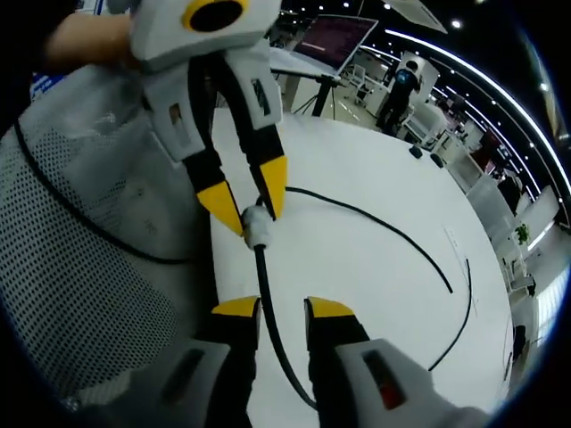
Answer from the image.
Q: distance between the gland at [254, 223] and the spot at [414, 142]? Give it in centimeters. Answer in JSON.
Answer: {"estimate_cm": 321.6}
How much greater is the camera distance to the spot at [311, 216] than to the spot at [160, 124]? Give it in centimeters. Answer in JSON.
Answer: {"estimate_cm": 21.2}
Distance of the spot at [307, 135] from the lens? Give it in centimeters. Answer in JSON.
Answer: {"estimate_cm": 44.9}
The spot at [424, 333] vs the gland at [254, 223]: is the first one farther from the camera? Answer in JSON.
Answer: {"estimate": true}
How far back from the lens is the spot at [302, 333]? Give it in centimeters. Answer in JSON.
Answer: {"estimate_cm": 18.4}
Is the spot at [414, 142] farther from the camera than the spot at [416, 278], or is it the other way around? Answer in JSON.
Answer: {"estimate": "spot at [414, 142]"}
